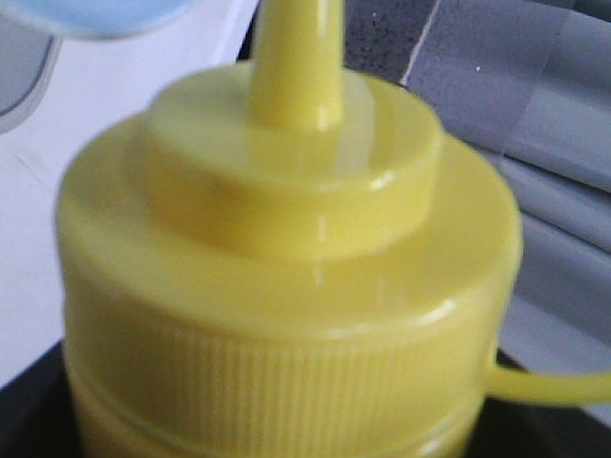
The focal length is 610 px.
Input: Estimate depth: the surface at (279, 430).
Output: 61 mm
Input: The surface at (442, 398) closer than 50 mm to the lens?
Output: no
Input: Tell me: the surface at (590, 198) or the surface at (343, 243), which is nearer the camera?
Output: the surface at (343, 243)
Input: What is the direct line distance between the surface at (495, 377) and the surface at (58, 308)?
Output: 263 mm
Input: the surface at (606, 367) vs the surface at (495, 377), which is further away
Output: the surface at (606, 367)
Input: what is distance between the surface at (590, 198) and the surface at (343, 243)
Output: 883 mm
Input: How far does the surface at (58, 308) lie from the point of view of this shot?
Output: 298 mm
